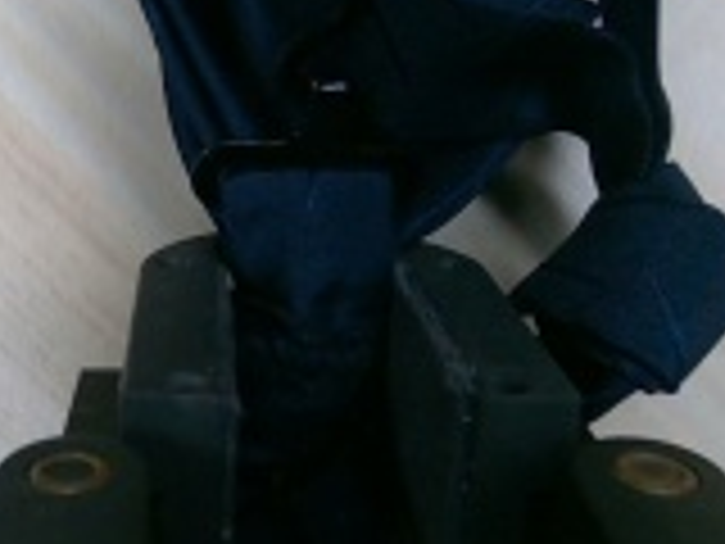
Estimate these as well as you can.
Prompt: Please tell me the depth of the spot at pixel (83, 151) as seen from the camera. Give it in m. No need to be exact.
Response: Roughly 0.11 meters from the viewpoint.

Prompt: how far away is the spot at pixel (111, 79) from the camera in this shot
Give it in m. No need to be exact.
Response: It's 0.11 meters away.

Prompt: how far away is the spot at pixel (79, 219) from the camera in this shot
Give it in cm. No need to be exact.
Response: Estimated at 11 centimeters.

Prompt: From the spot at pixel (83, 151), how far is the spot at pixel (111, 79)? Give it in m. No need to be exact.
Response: roughly 0.01 meters

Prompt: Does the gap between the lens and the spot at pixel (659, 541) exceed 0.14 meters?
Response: No.

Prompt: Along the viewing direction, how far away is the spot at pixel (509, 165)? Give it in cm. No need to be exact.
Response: Around 10 centimeters.

